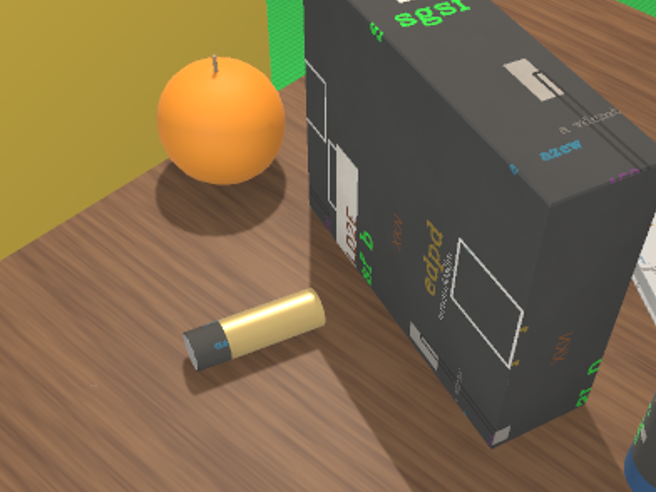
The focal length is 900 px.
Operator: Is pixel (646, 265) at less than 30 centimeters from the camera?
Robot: No
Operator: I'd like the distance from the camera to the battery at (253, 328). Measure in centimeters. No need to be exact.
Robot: Approximately 45 centimeters
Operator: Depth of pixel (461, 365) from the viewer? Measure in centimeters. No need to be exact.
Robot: Approximately 42 centimeters
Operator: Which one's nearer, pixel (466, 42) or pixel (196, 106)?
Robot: Pixel (466, 42)
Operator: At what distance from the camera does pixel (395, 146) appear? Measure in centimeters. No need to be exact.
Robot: Approximately 41 centimeters
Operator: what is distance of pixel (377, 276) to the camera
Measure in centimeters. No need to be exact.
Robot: Approximately 48 centimeters
